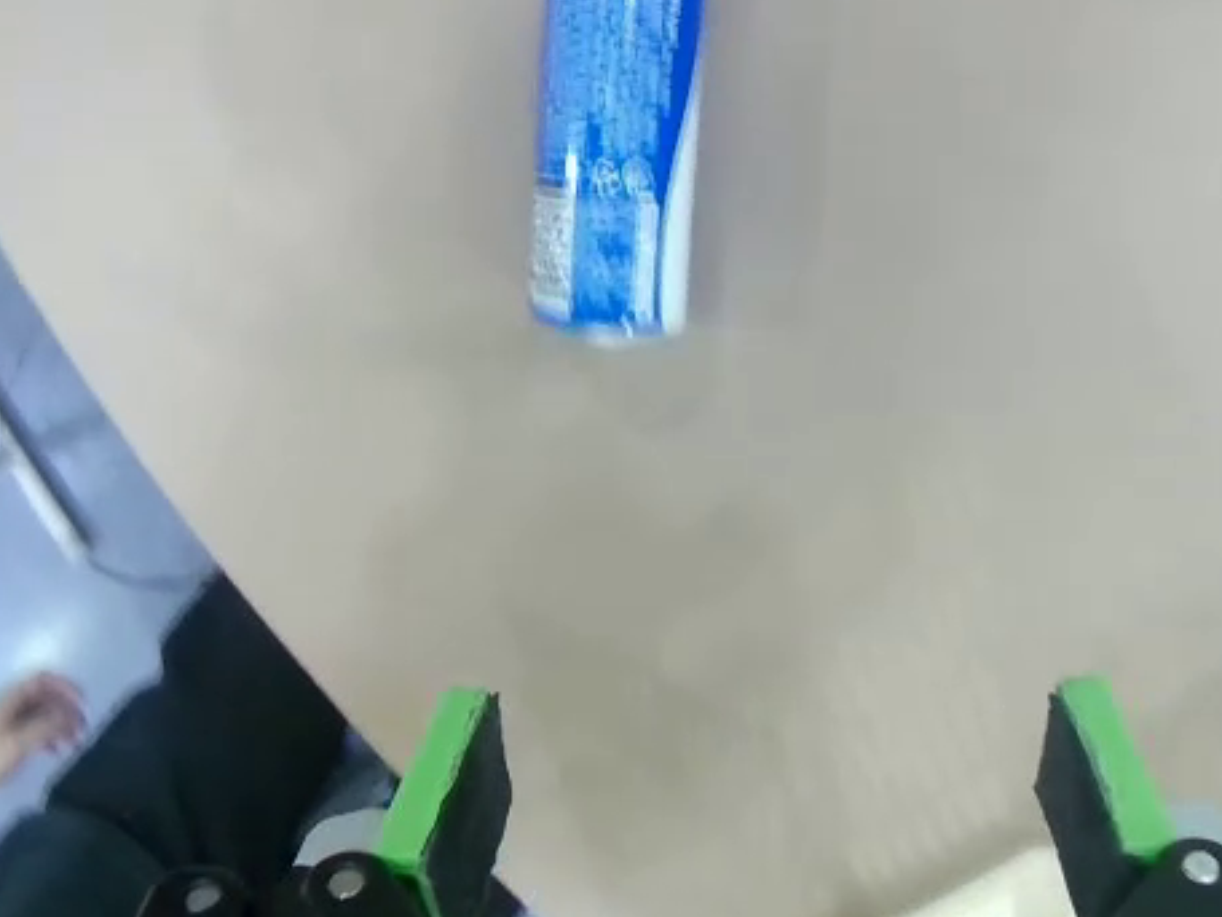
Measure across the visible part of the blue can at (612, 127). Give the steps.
True size ≈ 5.2 cm
Endpoints: (536, 123), (696, 133)
Size in pixels = √((696 - 536)² + (133 - 123)²) = 160 px
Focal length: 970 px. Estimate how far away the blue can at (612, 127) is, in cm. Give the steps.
Distance = focal length · true size / size in pixels = 970 · 5.2 / 160 = 31.5 cm
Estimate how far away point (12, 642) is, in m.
1.808
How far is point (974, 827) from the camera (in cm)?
37.4
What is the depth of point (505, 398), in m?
0.373
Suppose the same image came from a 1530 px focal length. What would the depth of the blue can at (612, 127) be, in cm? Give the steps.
Distance = focal length · true size / size in pixels = 1530 · 5.2 / 160 = 49.7 cm
